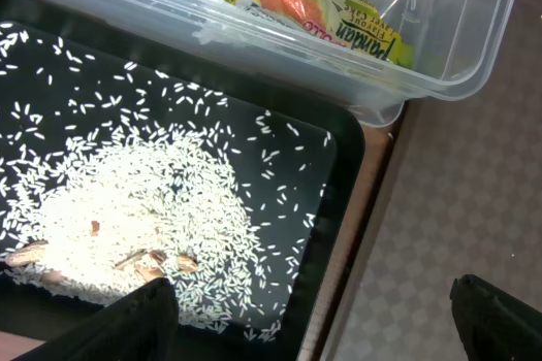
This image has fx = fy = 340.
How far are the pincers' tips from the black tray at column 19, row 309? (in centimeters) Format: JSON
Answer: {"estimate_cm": 23.2}
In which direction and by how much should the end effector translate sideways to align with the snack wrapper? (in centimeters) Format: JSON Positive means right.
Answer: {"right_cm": 1.5}
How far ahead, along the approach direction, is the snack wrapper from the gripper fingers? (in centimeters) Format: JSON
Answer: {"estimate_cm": 17.6}
